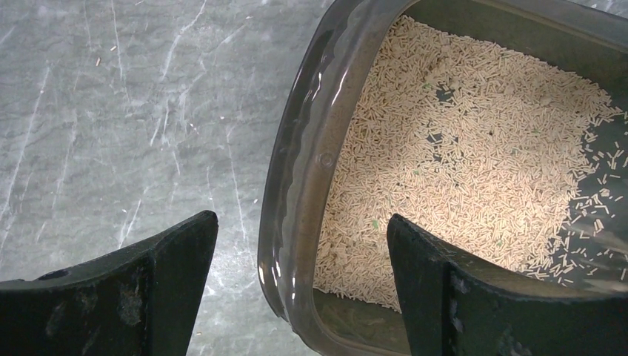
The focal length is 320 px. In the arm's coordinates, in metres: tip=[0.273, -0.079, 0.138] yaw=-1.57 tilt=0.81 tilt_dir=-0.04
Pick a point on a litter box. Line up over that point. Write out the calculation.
Litter box: at (563, 33)
Spot straight below the gripper: (300, 211)
Gap right in the image ~ 0.156 m
Gap up in the image ~ 0.103 m
Image right, in the arm's axes = (cos(yaw), sin(yaw)) = (cos(-1.57), sin(-1.57)) = (0.001, -1.000)
Image up, in the arm's axes = (-sin(yaw), cos(yaw)) = (1.000, 0.001)
Move = gap right * image right + gap up * image up = 0.156 * (0.001, -1.000) + 0.103 * (1.000, 0.001) = (0.103, -0.156) m
Target = tip + move = (0.273, -0.079) + (0.103, -0.156) = (0.376, -0.235) m
Length of the move = sqrt(0.103**2 + (-0.156)**2) = 0.187 m
Lined up already (within 0.02 m)? 0.187 >= 0.02, so no
